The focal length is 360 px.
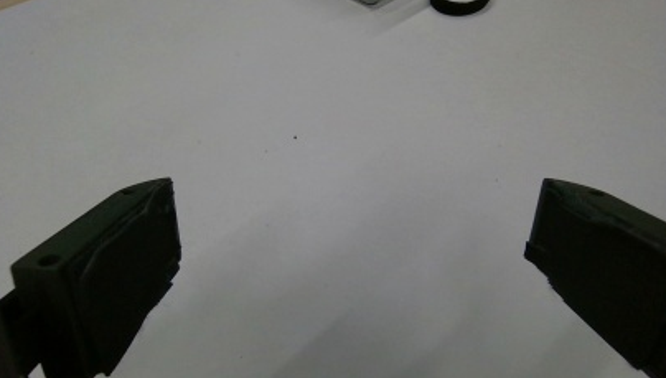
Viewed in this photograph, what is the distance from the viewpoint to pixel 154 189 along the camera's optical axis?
0.262 feet

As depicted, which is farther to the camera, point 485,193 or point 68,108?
point 68,108

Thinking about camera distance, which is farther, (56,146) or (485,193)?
(56,146)

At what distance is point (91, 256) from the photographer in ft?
0.196

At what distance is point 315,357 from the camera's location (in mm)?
127

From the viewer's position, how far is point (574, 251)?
79mm

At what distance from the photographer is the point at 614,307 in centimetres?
7.2

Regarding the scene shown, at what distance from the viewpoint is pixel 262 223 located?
0.162 m

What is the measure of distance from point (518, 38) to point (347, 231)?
0.580 ft

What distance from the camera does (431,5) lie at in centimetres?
26.1

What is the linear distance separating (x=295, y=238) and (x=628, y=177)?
15.2cm

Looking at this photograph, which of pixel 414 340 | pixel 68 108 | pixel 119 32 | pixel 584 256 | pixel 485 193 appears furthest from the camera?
pixel 119 32

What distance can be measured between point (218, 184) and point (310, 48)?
121 millimetres

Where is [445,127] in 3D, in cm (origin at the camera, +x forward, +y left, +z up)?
(18.9, -5.9, 3.2)

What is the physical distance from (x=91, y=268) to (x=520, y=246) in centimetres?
14.6

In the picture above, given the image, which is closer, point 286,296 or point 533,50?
point 286,296

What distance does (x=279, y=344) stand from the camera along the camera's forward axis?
0.430 feet

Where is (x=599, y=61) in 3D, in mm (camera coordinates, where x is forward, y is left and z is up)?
(210, -156, 75)

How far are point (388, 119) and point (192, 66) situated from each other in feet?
0.465

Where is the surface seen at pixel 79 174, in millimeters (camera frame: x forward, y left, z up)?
(189, 137, 8)

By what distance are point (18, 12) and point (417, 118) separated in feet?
1.207

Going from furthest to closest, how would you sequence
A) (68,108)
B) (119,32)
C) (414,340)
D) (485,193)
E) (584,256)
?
(119,32) → (68,108) → (485,193) → (414,340) → (584,256)

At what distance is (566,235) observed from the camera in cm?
8.0
